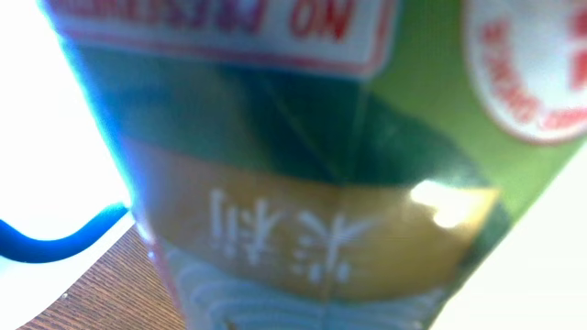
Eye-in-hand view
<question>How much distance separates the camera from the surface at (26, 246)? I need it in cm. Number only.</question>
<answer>8.3</answer>
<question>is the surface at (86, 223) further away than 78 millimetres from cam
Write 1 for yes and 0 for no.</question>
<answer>1</answer>
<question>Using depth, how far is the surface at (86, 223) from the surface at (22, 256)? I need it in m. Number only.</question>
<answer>0.018</answer>
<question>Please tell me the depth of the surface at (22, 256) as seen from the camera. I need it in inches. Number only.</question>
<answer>3.2</answer>
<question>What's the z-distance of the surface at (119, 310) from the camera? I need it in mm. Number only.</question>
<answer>180</answer>
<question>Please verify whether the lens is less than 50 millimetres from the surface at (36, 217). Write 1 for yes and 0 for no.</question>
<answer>0</answer>
